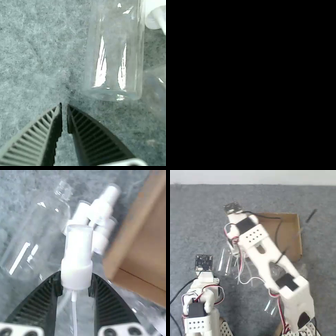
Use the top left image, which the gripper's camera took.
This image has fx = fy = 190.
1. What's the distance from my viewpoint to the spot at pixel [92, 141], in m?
0.093 m
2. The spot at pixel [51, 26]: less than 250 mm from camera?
yes
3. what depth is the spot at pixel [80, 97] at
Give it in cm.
14.5 cm
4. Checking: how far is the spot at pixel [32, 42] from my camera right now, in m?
0.158 m
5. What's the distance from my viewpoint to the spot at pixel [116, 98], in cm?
14.1 cm
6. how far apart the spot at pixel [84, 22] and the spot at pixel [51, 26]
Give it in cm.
2.8 cm
